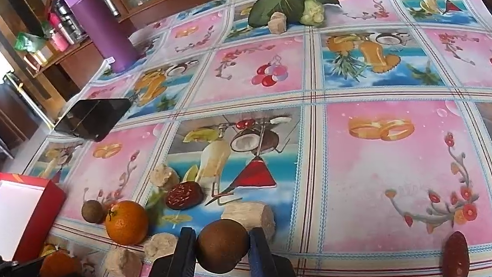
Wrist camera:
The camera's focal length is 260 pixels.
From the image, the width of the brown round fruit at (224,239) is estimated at 2.2 cm.
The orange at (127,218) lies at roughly 18.1 cm from the camera.
